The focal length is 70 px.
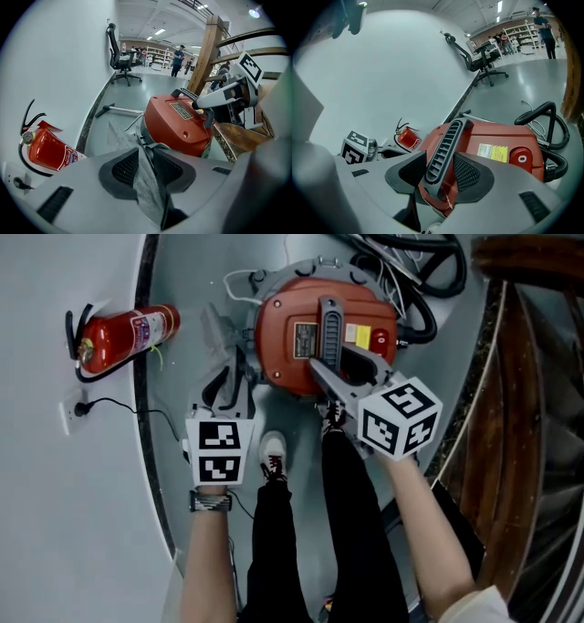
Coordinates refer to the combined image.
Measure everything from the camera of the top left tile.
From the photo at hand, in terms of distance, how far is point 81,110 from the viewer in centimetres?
45.2

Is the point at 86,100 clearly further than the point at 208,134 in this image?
Yes

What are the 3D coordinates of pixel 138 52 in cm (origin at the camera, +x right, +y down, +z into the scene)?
(-11.5, -107.9, 91.1)

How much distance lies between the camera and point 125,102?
2.951 ft

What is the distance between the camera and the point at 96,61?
61.8 centimetres

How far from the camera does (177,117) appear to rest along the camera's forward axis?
14.1cm

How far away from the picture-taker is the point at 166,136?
0.127 meters

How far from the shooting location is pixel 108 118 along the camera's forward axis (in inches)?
25.34

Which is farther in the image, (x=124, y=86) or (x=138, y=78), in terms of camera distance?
(x=138, y=78)

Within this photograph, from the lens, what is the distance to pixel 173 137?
0.114 meters

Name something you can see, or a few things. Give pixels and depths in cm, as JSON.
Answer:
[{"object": "metal tube", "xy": [121, 109], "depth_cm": 67.1}, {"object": "office chair", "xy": [119, 57], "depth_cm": 92.1}]

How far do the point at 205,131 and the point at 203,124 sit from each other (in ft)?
0.059

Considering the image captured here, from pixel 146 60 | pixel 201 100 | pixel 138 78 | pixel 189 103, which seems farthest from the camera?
pixel 146 60

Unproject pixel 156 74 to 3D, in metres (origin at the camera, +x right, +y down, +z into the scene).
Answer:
(0.421, -1.493, 2.303)

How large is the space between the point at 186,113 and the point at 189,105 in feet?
0.175

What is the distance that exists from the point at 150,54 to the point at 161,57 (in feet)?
2.932

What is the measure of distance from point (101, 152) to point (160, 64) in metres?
6.410

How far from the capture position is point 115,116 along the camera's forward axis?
0.684 m
